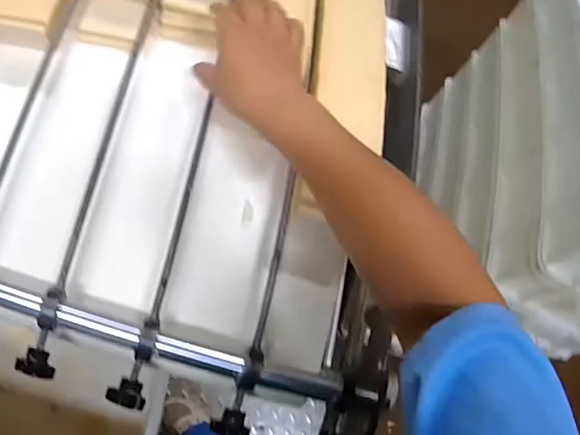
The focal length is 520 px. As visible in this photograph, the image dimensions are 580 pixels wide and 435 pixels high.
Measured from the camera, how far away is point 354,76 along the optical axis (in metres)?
0.534

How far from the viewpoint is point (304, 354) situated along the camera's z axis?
0.489 meters

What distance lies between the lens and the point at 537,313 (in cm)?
87.1

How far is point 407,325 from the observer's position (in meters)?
0.354

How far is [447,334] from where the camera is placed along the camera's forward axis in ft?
0.988

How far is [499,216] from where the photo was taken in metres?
0.868

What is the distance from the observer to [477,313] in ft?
1.019

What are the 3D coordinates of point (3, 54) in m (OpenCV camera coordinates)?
(-0.303, -0.186, 0.486)

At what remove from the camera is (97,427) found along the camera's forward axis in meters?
0.952

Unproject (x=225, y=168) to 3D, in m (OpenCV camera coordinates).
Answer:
(-0.066, -0.050, 0.527)

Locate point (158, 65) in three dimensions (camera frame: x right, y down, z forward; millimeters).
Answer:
(-135, -164, 526)

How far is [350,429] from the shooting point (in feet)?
1.538

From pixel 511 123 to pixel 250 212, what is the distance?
65.0cm
